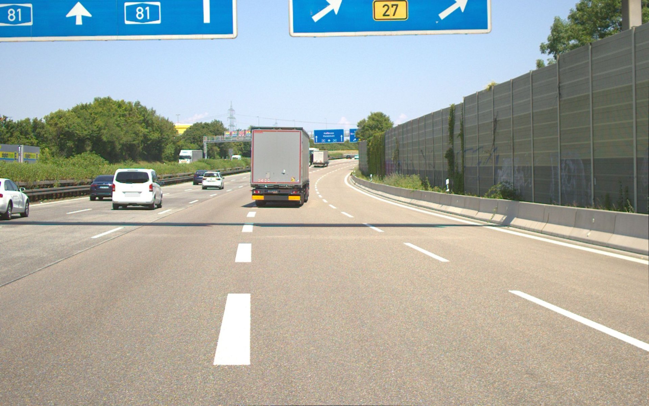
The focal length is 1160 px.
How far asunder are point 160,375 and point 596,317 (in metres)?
6.05

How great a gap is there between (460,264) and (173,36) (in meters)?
16.0

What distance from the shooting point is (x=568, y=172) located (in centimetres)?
4009

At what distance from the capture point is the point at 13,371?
29.6 feet

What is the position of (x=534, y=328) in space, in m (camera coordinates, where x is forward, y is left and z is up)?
(12.05, -2.21, -1.34)

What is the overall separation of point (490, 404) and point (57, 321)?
18.8ft

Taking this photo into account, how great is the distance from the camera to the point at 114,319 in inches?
490

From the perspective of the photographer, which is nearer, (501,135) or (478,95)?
(501,135)

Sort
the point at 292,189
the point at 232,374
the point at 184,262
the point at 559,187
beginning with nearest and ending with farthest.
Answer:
the point at 232,374, the point at 184,262, the point at 559,187, the point at 292,189

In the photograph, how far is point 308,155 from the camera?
56.1m

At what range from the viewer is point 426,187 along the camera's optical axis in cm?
6476

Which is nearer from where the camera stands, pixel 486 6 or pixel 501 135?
pixel 486 6

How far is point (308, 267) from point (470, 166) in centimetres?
4304

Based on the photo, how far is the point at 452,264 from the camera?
823 inches

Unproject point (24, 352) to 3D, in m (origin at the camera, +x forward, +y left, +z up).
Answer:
(10.08, 2.59, -1.33)

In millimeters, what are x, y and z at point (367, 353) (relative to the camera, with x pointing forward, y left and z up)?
(10287, -399, -1357)

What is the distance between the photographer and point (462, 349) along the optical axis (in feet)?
34.7

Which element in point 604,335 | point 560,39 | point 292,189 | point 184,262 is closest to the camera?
point 604,335

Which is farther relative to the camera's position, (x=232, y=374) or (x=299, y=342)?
(x=299, y=342)

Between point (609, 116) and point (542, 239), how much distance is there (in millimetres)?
7211

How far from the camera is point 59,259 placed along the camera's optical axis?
20984 mm

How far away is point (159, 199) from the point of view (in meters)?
50.2

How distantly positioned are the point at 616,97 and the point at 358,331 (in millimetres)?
24558
